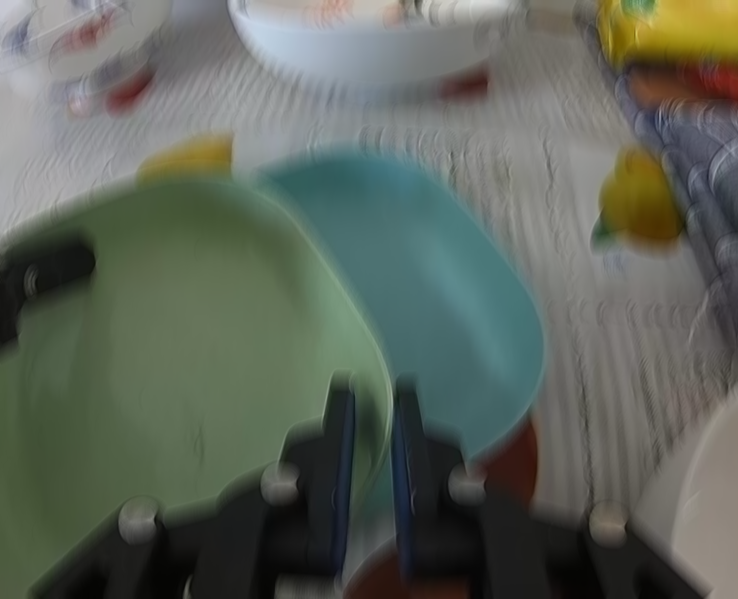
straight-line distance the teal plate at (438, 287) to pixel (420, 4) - 25.4cm
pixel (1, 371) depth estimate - 13.0cm
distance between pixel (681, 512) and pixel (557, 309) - 11.0cm
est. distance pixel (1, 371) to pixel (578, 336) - 23.1cm
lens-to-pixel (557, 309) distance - 18.4cm
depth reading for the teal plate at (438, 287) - 18.1cm
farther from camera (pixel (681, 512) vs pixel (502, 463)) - pixel (502, 463)
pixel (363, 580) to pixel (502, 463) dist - 6.7cm
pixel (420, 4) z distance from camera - 30.1cm
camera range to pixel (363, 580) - 11.1cm
